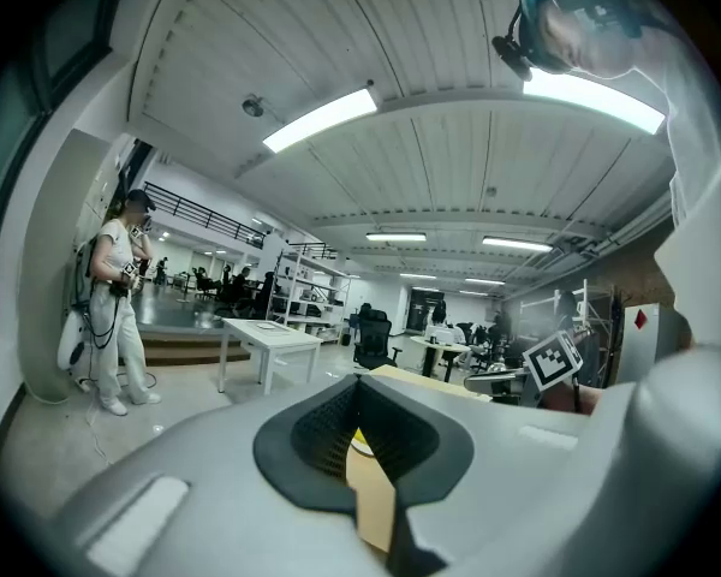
> From the camera's point of view, which is nearer: the surface at [351, 351] or the surface at [273, 194]?
I'd say the surface at [273, 194].
> How far away from the viewer does the surface at [460, 390] sit?
I'd say 0.89m.
> Which is the far one, the surface at [344, 275] or the surface at [339, 221]?
The more distant is the surface at [344, 275].
> How far is the surface at [383, 345] from where the picture was taken?
Around 2.62m.
> Taking depth into account, what's the distance between the surface at [344, 275] and the surface at [273, 194]?
It comes to 2.45m.
> The surface at [452, 197]: less than 4.2m from camera?
Yep.
